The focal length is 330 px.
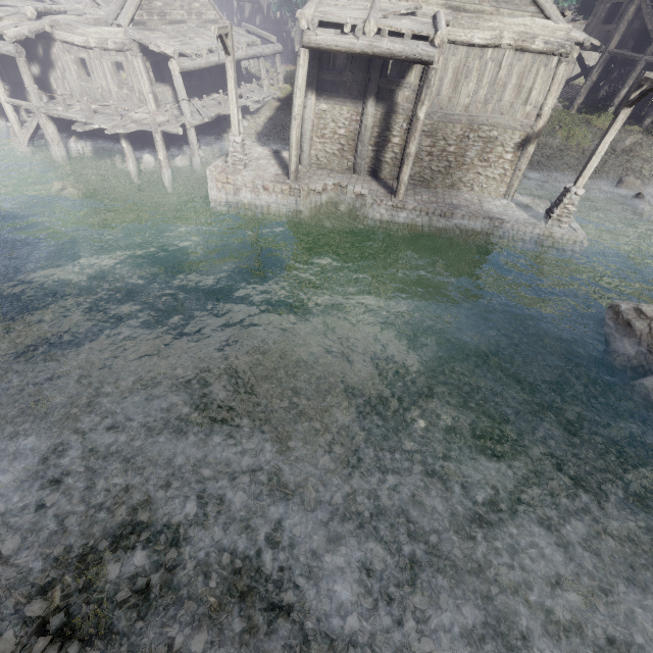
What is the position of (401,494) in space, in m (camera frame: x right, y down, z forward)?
(1.43, 3.21, 6.24)

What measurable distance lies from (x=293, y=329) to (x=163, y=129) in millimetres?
12457

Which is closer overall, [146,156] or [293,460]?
[293,460]

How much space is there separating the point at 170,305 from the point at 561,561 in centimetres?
1091

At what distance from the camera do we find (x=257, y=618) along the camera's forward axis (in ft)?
15.1

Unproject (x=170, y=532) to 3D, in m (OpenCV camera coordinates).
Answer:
(-2.58, 3.40, 5.41)

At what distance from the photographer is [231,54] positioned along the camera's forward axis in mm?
12016

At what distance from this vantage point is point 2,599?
4.51 metres

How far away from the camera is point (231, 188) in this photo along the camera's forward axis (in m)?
14.3

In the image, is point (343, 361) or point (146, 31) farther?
point (146, 31)

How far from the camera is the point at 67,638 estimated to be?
426 cm

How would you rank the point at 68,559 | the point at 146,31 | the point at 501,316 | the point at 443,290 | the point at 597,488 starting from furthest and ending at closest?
the point at 146,31 > the point at 443,290 > the point at 501,316 > the point at 597,488 > the point at 68,559

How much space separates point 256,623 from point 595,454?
756cm

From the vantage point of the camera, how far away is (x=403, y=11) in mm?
11367

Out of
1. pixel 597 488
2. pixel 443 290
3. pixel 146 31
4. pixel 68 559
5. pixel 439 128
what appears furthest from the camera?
pixel 146 31

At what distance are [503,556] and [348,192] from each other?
44.4 ft

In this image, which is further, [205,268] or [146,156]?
[146,156]

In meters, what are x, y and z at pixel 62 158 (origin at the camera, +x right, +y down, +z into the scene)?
(-14.36, -9.14, 17.78)

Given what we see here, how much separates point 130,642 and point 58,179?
19846 millimetres

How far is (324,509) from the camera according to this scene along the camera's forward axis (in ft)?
19.4

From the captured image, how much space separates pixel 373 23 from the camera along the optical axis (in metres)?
10.5

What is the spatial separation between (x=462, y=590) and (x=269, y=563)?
3.06m

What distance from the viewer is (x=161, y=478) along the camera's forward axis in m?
6.12
